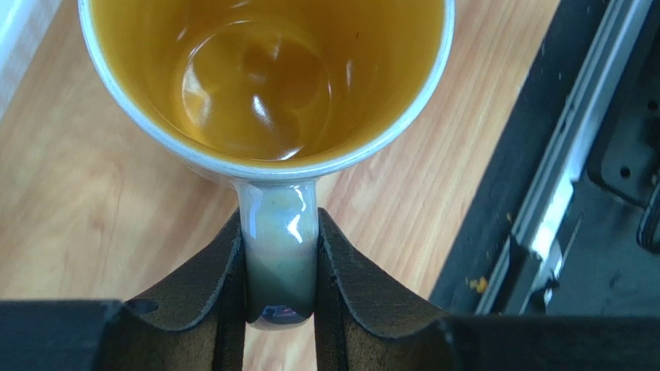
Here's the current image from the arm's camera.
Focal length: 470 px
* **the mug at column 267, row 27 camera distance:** 16 cm
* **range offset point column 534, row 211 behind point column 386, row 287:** 17 cm
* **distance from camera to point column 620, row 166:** 26 cm
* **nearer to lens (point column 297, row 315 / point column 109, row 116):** Point column 297, row 315
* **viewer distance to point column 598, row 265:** 26 cm
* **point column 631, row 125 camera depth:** 26 cm
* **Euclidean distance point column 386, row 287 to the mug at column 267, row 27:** 11 cm
